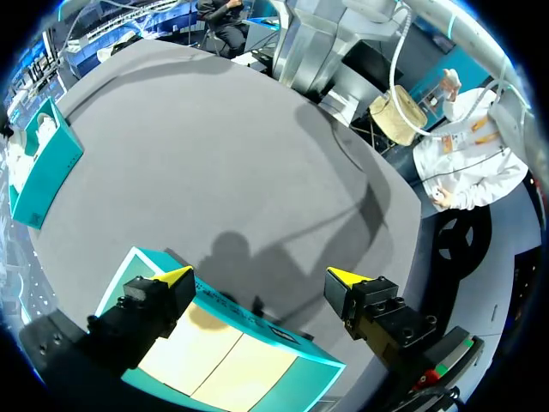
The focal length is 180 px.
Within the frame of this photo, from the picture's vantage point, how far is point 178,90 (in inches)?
16.83

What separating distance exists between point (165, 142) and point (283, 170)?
0.299 metres

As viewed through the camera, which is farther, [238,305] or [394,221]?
[394,221]

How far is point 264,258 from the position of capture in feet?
1.167

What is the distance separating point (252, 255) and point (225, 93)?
17.98 inches

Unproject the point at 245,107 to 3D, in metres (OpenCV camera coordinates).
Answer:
(-0.066, -0.277, 0.458)

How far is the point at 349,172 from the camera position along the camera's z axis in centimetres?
47.8

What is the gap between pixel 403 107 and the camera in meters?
1.249

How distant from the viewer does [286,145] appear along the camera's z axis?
0.449 metres

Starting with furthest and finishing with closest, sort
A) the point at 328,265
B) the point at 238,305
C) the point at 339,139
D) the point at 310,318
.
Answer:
1. the point at 339,139
2. the point at 328,265
3. the point at 310,318
4. the point at 238,305

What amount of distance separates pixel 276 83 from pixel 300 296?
639 mm

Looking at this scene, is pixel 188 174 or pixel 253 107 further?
pixel 253 107

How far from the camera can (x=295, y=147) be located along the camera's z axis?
0.454 m

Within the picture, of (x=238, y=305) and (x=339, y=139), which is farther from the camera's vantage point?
(x=339, y=139)

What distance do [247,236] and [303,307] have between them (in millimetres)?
197

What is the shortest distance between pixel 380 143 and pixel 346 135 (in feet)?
4.936

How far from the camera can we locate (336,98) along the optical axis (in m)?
0.926

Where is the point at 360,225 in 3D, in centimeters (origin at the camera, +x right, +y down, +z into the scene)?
(24.3, 5.2, 43.8)

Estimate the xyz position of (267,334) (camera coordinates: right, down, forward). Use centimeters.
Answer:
(-0.3, 17.8, 20.6)

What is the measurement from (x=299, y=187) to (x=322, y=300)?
10.58 inches

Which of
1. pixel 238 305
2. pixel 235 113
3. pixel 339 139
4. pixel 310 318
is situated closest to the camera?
pixel 238 305

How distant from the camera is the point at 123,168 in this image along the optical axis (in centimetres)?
32.7

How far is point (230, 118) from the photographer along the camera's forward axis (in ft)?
1.428
